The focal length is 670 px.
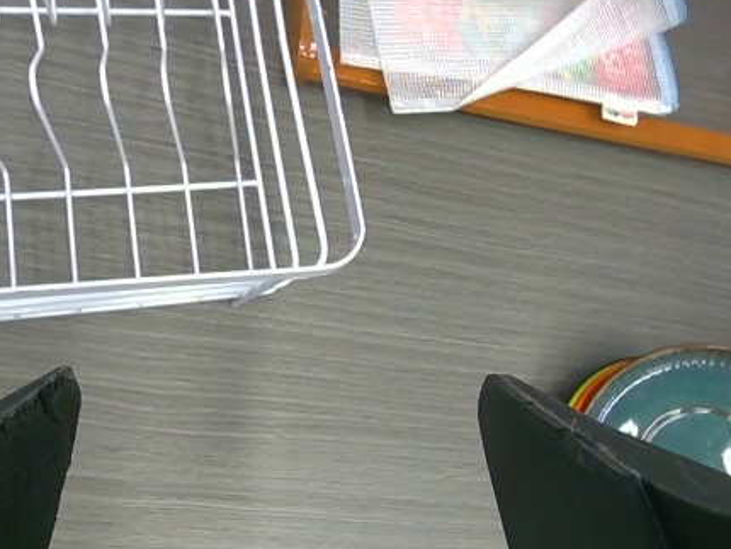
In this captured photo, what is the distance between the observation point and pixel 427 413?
0.390 metres

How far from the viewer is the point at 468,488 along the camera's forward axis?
38.5 centimetres

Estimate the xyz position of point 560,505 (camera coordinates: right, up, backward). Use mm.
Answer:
(31, -38, -110)

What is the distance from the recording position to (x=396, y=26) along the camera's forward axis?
1.378 feet

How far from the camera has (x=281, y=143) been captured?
1.342 ft

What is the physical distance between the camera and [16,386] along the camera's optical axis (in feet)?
1.037

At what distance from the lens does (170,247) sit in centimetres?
36.6

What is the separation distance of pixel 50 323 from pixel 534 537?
287 mm

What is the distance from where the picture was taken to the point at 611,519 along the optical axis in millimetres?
94

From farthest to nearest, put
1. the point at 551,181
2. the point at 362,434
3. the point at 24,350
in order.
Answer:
1. the point at 551,181
2. the point at 362,434
3. the point at 24,350

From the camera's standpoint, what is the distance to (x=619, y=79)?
0.470 meters

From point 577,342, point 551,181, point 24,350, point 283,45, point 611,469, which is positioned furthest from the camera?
point 551,181

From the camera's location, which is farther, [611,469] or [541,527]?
[541,527]

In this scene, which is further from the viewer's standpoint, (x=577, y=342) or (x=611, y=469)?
(x=577, y=342)

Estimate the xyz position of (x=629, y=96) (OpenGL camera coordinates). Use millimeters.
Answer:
(175, 118, -467)

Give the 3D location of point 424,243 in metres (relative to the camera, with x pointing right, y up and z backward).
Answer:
(0.036, 0.019, -0.423)

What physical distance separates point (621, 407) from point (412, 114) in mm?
224

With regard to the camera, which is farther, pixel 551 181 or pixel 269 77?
pixel 551 181

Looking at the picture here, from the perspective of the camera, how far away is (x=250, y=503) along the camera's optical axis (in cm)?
34.0

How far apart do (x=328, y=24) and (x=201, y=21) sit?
0.262ft

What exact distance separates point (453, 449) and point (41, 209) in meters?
0.266

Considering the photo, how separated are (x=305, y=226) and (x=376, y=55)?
0.368ft

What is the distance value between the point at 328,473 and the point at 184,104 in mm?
230
